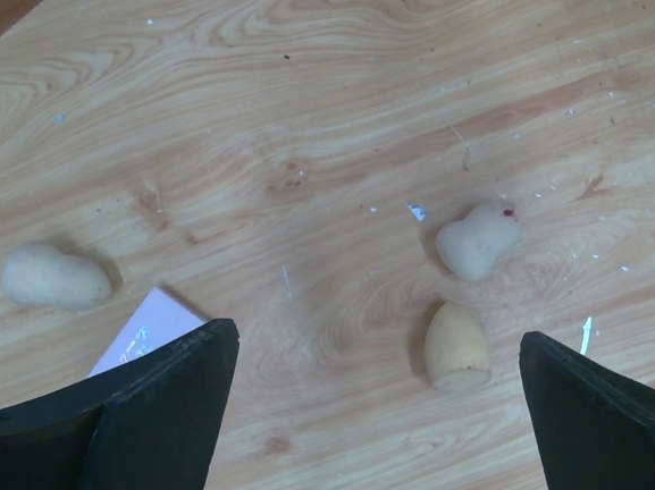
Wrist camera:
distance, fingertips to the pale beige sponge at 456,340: 14.0 centimeters.
